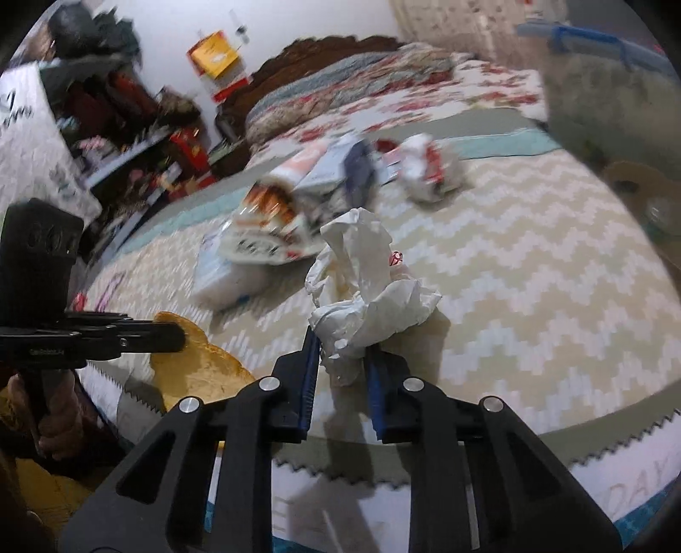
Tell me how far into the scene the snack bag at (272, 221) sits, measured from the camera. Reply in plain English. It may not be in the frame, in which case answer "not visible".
About 229 mm.
